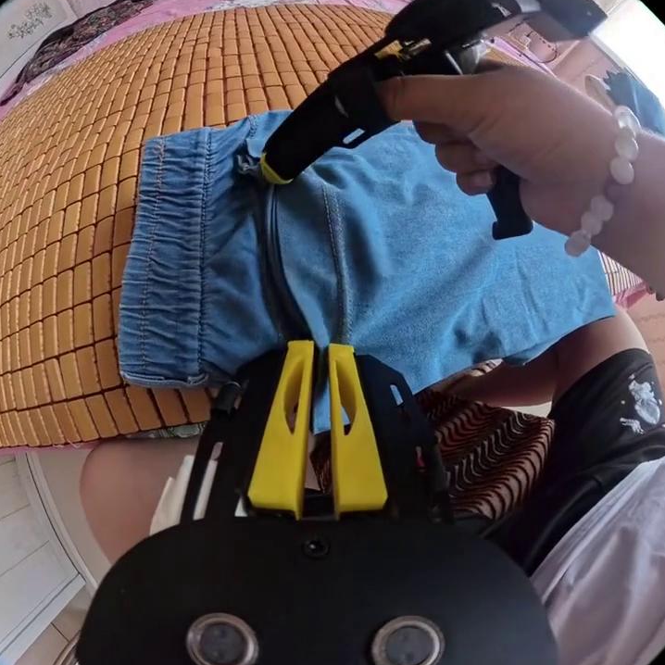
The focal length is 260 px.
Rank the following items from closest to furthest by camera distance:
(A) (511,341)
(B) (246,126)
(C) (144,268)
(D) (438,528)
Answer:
(D) (438,528) → (C) (144,268) → (B) (246,126) → (A) (511,341)

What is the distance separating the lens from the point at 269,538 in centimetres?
4.4

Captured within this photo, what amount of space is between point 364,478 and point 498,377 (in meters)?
0.665

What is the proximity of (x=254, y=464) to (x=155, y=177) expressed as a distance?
221 millimetres

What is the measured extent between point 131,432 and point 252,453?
0.671 feet

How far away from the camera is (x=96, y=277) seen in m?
0.187

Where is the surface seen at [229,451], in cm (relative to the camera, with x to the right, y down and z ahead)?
(-3.0, 3.5, 6.8)

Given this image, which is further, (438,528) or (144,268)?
(144,268)

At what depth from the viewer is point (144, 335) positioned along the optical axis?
0.472ft

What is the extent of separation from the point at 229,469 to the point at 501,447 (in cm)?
38.6

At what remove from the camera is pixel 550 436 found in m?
0.270

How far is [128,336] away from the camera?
0.139 metres

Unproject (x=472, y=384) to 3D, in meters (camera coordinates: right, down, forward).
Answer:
(0.389, 0.142, 0.655)

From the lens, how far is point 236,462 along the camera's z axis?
0.066 m

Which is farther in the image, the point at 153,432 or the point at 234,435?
the point at 153,432

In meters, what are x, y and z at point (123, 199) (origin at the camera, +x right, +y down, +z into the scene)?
(-0.218, -0.142, 0.200)

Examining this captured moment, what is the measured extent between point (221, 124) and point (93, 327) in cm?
25.8

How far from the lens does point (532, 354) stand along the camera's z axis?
253mm

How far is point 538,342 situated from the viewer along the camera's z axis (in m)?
0.249

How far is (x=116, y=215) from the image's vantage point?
197 mm

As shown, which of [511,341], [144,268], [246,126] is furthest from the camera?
[511,341]

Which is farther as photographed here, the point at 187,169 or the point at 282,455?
the point at 187,169

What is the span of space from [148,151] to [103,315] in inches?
5.92
